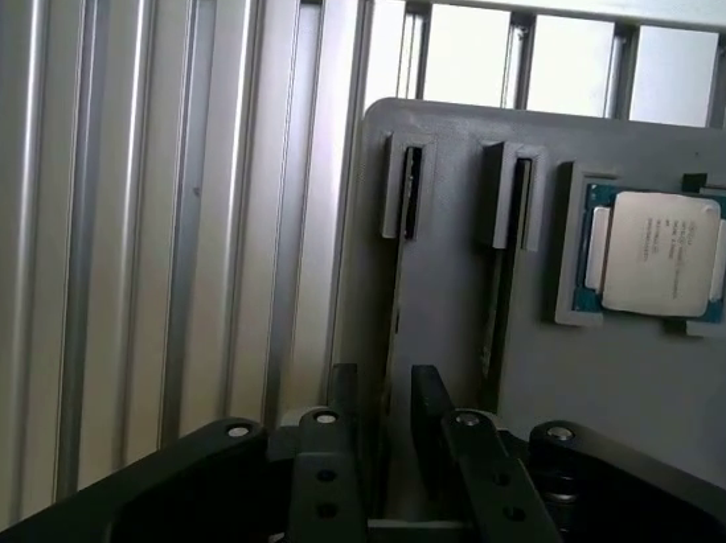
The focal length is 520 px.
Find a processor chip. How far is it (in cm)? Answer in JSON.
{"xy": [663, 238], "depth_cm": 17.8}
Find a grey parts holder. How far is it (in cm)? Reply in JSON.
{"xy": [463, 242], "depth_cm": 19.2}
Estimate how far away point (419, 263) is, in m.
0.19
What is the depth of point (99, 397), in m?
0.20
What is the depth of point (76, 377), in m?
0.20
